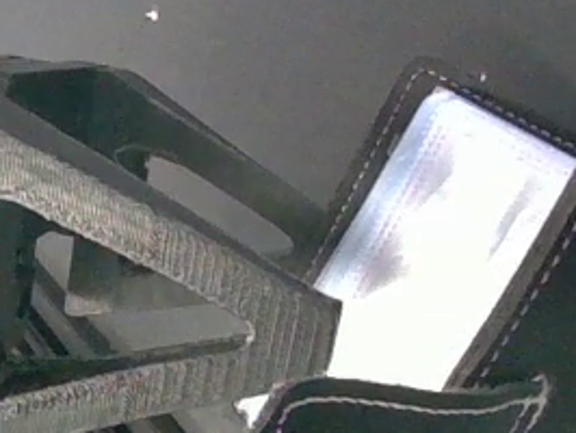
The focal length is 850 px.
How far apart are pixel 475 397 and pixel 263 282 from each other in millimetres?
39

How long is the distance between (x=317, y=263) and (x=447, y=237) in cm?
3.6

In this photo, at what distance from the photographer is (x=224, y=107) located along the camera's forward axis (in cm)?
30.0

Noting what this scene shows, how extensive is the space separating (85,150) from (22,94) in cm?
4.2

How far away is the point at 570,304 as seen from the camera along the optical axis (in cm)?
15.6

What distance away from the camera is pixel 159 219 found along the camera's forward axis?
0.459 feet

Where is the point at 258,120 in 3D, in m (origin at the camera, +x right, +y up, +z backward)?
(-0.010, 0.033, -0.287)

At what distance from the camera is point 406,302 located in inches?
7.36

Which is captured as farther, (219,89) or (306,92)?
(219,89)

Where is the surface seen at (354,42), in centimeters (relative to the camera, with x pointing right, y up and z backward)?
(2.0, 5.5, -26.6)

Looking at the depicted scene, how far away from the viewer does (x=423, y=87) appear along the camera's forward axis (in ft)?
0.626

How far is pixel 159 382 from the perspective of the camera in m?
0.147

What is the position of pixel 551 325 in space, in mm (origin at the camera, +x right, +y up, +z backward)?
(47, -20, -155)

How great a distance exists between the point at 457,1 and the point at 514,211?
91mm

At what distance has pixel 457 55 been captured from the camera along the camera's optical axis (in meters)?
0.240

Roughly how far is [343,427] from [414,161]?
94 mm

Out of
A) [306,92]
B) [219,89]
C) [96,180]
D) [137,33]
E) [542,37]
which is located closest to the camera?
[96,180]

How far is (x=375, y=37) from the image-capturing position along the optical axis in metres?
0.261

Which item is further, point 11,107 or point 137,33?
point 137,33

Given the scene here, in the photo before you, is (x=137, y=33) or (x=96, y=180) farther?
(x=137, y=33)

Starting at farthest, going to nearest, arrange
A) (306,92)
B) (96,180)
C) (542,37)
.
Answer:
(306,92) → (542,37) → (96,180)

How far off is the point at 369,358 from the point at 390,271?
20mm

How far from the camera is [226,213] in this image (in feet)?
0.935
